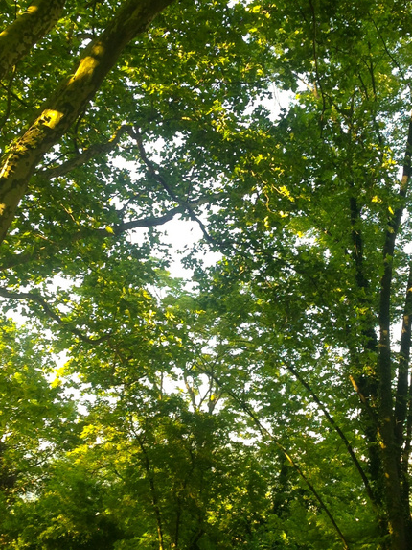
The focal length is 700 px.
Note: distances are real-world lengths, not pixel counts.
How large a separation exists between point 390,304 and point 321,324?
2.85 metres

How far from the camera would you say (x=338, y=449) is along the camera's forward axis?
15975 millimetres

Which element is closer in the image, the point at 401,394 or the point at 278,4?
the point at 278,4

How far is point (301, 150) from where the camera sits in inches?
502

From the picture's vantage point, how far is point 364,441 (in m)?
15.4

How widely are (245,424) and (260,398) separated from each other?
72 cm

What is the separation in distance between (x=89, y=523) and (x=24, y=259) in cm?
1221

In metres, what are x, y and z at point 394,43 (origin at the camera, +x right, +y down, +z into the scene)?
(3.80, -4.62, 14.64)

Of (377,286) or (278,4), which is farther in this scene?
(377,286)

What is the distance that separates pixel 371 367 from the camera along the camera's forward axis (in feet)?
46.7

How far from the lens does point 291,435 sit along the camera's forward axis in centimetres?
1561

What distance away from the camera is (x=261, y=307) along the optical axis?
45.5 feet

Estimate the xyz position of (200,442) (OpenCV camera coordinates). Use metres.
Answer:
(-0.11, 3.56, 14.72)

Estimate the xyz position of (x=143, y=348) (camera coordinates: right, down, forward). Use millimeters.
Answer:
(-1327, 1576, 14846)

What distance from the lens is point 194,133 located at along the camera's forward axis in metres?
12.8

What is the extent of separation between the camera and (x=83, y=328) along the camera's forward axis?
50.7ft

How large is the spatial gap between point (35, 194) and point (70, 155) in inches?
38.4

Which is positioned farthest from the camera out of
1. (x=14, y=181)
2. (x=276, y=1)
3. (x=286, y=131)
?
(x=286, y=131)

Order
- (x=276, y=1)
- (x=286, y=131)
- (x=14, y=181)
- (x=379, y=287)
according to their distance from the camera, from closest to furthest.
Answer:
1. (x=14, y=181)
2. (x=276, y=1)
3. (x=286, y=131)
4. (x=379, y=287)

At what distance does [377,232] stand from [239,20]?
556 cm

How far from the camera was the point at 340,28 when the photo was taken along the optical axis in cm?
1034

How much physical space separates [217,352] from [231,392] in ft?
3.34

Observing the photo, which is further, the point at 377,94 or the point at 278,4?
the point at 377,94
